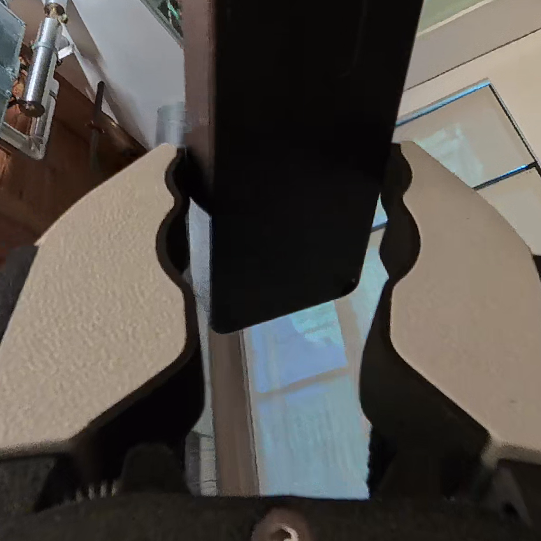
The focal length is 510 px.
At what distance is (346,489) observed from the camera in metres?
2.830

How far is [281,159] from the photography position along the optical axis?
0.107m

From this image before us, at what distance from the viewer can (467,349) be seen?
0.076 metres

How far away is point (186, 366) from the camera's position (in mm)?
75

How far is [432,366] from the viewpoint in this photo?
73 mm

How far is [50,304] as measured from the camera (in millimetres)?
83
